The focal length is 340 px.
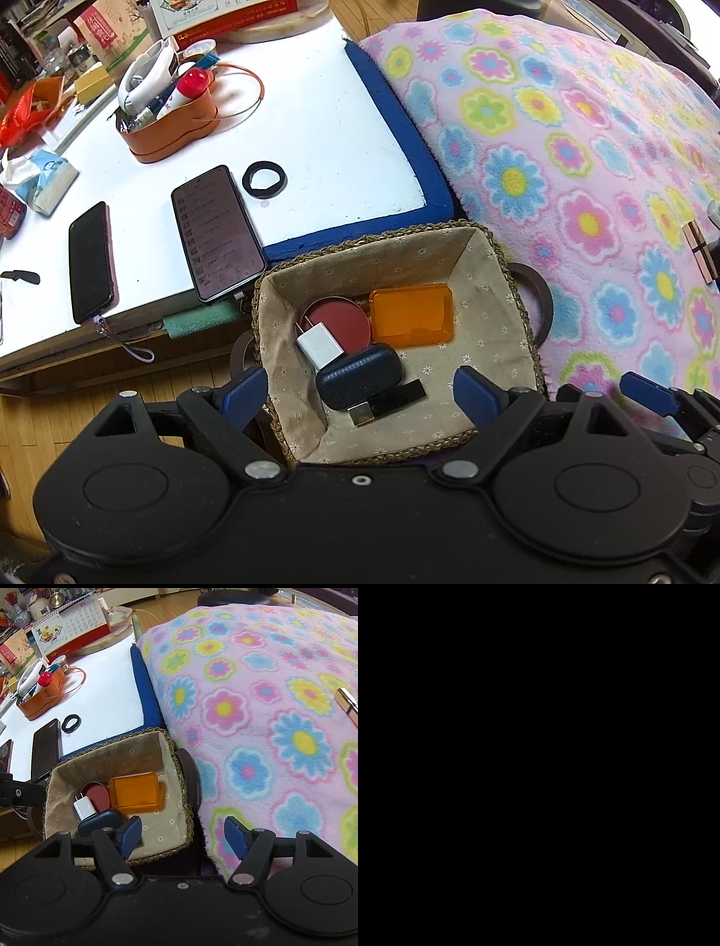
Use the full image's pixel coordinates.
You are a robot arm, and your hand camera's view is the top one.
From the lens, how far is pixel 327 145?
37.6cm

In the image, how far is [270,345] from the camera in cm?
28.7

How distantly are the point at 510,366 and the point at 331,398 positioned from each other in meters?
0.177

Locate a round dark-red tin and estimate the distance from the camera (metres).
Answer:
(345,319), 0.349 metres

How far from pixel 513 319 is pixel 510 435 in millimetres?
241

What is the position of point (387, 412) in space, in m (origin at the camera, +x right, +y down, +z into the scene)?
(0.024, 0.122, 0.329)

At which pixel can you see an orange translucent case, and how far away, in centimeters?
(411, 316), 35.7 centimeters

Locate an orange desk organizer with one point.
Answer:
[173, 130]

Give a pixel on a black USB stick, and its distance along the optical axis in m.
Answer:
(387, 402), 0.330 m

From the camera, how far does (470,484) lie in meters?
0.054

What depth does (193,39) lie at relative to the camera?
40.1cm

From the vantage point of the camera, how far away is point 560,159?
0.273 metres

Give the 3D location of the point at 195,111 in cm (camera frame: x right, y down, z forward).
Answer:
(-21.3, -23.1, 34.0)

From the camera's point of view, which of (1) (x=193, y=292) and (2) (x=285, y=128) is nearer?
(1) (x=193, y=292)

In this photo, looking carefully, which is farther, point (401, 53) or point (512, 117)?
point (401, 53)

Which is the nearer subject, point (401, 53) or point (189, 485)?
point (189, 485)

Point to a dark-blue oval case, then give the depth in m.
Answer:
[357,375], 0.320 m

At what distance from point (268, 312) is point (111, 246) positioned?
24.1cm

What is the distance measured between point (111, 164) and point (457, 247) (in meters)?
0.500

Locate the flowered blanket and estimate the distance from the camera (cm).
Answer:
(562, 134), 27.9 cm

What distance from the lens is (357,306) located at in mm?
348

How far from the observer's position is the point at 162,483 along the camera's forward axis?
50 millimetres

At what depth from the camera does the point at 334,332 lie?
34.9 centimetres
